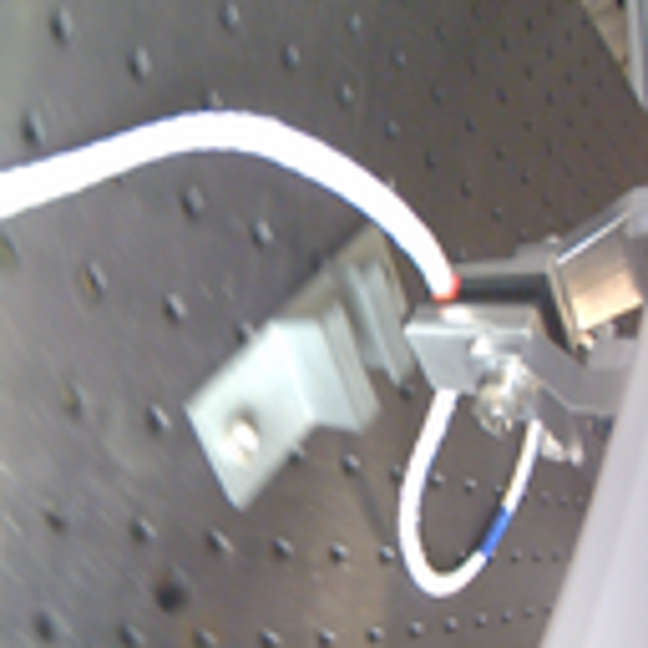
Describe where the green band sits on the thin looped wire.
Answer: The band on the thin looped wire is blue, not green, and it sits on the lower right side of the loop.
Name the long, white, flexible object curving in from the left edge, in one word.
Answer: Cable
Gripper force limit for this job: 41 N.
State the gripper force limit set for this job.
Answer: The gripper force limit is 41 N.
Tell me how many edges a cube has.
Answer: Twelve edges
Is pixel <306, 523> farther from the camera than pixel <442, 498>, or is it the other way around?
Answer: Pixel <442, 498>
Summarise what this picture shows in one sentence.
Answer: A slightly blurry close-up shows a white cable running to a metal assembly with a small wire loop beneath it, next to a bent metal bracket and in front of a dark surface dotted with rows of small holes or bumps.
